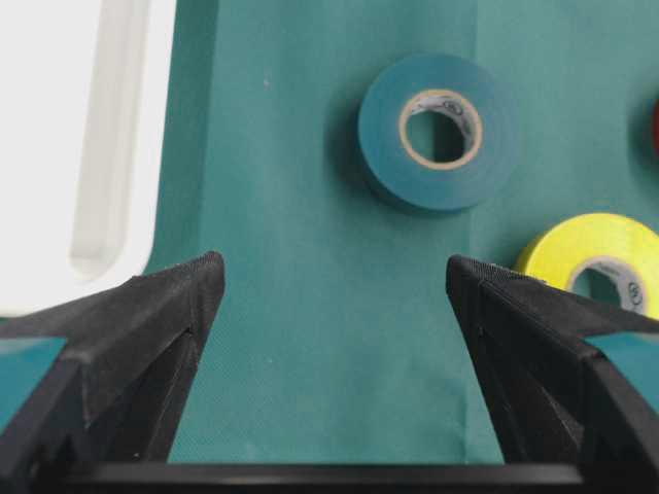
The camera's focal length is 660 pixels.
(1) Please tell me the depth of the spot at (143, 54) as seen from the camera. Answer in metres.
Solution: Approximately 0.252 m.
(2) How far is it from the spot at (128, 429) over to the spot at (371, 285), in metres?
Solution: Approximately 0.167 m.
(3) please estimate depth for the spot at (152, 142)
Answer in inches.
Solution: I'd say 9.6 in.
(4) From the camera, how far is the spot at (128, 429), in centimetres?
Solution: The spot at (128, 429) sits about 12.8 cm away.
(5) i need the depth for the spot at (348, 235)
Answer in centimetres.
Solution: 28.6 cm, roughly.
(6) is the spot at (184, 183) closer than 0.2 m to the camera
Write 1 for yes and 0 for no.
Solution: 0
